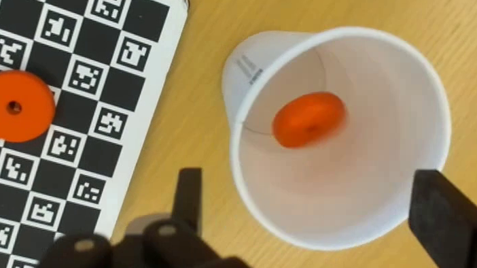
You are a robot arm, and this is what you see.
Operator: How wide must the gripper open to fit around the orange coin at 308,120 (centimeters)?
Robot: around 2.7 centimeters
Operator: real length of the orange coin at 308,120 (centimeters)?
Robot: around 4.2 centimeters
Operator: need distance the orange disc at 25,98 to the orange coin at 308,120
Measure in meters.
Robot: around 0.149 meters
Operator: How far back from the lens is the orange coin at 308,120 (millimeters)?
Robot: around 274 millimeters
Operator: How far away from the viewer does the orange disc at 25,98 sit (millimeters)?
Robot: around 251 millimeters
